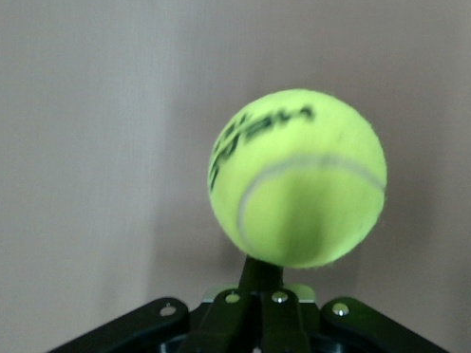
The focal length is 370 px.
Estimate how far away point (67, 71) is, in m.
0.157
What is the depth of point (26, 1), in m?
0.154
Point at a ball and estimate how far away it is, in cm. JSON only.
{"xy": [296, 181], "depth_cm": 11.5}
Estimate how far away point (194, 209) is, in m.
0.165
